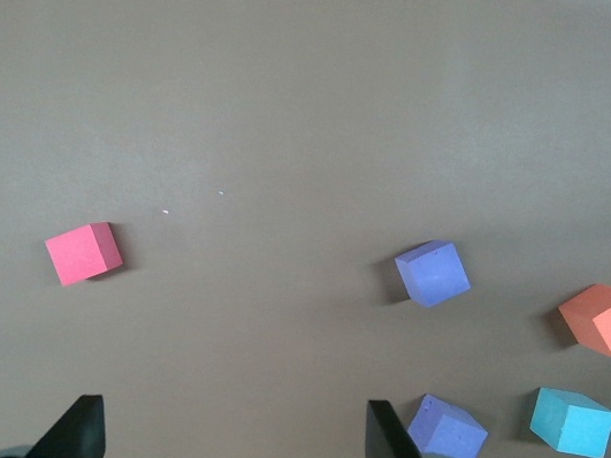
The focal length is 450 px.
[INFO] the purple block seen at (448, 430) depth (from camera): 54.8 cm
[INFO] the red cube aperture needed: 7.9 cm
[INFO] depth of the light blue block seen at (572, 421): 54.5 cm
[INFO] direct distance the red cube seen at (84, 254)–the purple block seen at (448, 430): 49.2 cm
